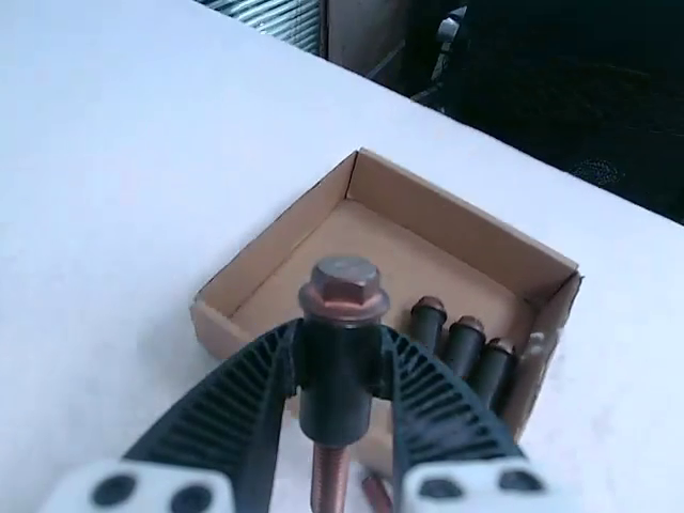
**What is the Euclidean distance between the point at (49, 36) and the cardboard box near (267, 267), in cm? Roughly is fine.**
33 centimetres

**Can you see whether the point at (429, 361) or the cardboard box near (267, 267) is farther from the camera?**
the cardboard box near (267, 267)

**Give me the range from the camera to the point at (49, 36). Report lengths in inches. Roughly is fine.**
17 inches

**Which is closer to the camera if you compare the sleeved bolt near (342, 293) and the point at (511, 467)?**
the point at (511, 467)

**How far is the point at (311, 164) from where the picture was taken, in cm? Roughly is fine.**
37 centimetres

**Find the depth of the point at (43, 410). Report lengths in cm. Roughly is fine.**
23 centimetres

